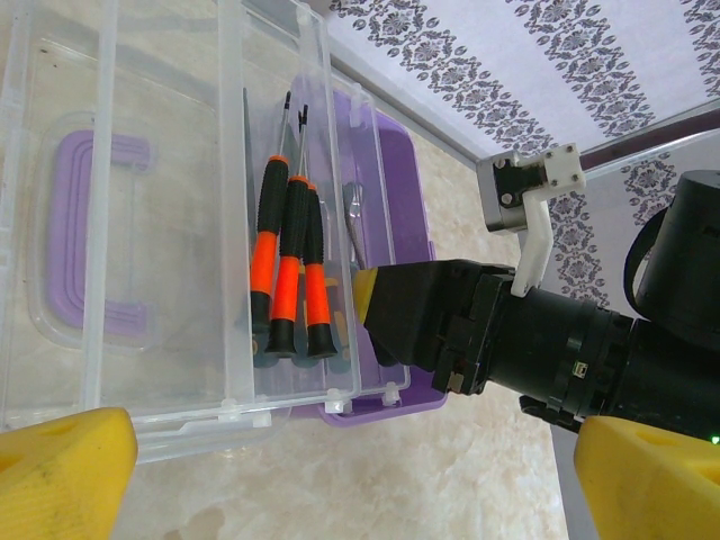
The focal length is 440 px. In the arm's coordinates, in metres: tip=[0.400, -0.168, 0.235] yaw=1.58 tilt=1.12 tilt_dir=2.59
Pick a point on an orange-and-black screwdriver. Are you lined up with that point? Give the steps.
Orange-and-black screwdriver: at (273, 188)
Going straight down, the gripper lands at: (49, 451)
Offset right in the picture ≈ 0.038 m
Offset up in the picture ≈ 0.124 m
Picture right, in the arm's axes = (cos(yaw), sin(yaw)) = (cos(1.58), sin(1.58)) = (-0.009, 1.000)
Picture up, in the arm's axes = (-sin(yaw), cos(yaw)) = (-1.000, -0.009)
Move = offset right × picture right + offset up × picture up = 0.038 × (-0.009, 1.000) + 0.124 × (-1.000, -0.009) = (-0.124, 0.037) m
New position = tip + move = (0.400, -0.168) + (-0.124, 0.037) = (0.276, -0.131) m
Distance to move = √((-0.124)² + 0.037²) = 0.129 m
Lined up (within 0.02 m)? 0.129 ≥ 0.02, so no
